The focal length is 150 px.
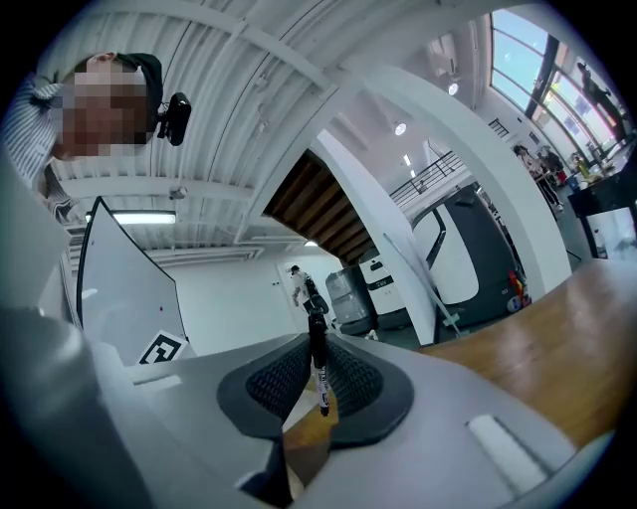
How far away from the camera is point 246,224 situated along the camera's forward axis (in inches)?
91.22

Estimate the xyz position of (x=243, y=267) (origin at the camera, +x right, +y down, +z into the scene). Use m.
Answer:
(-1.652, 0.218, 3.078)

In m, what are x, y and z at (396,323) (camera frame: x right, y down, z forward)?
(0.933, 0.795, 1.626)

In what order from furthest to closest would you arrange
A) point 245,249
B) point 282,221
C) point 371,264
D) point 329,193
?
point 245,249 > point 282,221 > point 329,193 > point 371,264

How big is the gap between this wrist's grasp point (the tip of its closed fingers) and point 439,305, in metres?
1.127

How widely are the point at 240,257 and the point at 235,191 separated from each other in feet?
5.370

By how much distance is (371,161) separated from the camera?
5.909m

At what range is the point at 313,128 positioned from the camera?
51.17 inches

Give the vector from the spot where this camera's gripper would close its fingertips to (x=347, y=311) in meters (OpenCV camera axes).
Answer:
(0.453, 0.791, 2.163)

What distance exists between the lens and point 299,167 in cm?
189.0

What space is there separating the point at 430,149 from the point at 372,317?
7371 mm

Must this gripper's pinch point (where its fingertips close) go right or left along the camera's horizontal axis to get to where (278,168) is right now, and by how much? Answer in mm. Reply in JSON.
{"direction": "left", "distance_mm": 487}

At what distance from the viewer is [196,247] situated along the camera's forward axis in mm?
2528

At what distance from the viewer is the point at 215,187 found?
1.614 meters

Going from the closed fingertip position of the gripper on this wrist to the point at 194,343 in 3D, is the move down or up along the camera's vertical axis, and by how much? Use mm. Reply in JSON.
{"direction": "down", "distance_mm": 1348}

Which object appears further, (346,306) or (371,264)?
(346,306)

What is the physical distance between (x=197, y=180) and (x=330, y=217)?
2.002 m

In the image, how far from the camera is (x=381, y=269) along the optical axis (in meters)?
1.755

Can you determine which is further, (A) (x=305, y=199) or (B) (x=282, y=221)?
(B) (x=282, y=221)

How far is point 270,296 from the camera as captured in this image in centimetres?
317.4

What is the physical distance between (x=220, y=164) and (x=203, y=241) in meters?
1.695

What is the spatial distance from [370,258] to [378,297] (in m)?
0.503

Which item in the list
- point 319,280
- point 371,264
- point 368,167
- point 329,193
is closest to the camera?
point 371,264

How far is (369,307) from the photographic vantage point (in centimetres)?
210.4

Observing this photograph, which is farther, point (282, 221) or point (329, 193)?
point (282, 221)

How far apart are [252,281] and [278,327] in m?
1.117

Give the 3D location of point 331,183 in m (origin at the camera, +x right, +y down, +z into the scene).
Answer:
(0.185, -1.097, 2.081)
